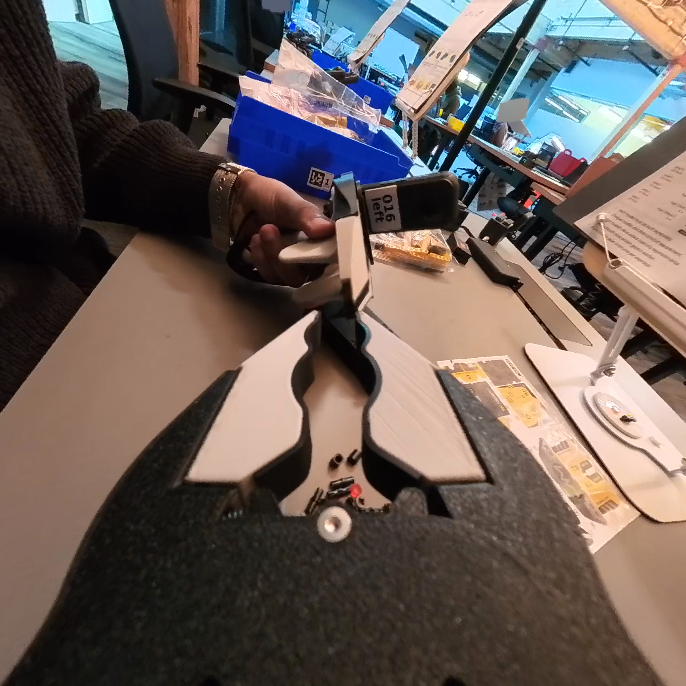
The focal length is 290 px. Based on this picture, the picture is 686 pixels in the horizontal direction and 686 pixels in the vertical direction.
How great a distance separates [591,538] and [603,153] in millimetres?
7001

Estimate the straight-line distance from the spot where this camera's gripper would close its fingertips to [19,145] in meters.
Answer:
0.20

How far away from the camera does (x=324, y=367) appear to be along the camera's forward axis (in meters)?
0.26

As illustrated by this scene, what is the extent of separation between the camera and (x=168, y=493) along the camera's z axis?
0.199ft

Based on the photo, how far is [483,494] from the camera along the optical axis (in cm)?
6.1

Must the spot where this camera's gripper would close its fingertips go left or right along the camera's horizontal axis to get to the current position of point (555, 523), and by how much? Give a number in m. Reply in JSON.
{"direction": "right", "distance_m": 0.041}

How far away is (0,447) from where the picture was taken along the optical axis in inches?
5.67

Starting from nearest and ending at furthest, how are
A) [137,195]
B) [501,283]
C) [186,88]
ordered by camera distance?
[137,195]
[501,283]
[186,88]

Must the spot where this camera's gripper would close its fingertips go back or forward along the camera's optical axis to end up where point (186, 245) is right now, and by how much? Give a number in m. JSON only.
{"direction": "forward", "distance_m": 0.146}

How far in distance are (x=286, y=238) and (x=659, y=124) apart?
736.3 centimetres

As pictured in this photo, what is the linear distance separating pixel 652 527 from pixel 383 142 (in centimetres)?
70.8

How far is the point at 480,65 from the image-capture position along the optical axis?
4.83 meters

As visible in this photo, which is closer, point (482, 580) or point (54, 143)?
point (482, 580)

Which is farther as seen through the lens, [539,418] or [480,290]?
[480,290]

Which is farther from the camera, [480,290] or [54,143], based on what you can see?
[480,290]

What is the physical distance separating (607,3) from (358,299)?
24.176 ft

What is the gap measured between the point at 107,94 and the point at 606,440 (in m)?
3.60

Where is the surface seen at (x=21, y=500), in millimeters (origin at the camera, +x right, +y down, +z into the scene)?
(-150, 73, 134)

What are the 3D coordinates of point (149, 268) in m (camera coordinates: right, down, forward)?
(-0.174, -0.067, 0.259)

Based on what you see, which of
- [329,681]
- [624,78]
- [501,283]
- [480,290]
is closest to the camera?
[329,681]

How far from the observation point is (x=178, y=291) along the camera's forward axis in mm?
254

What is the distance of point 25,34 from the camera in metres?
0.15

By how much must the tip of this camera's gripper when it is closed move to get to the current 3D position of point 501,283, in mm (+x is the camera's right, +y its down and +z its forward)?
(303, -99, 396)

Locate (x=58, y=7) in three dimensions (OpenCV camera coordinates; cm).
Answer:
(-301.3, -354.6, 304.3)

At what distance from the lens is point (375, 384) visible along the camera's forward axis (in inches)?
3.66

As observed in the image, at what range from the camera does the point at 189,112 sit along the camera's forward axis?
2.902ft

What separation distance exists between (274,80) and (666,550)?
820 millimetres
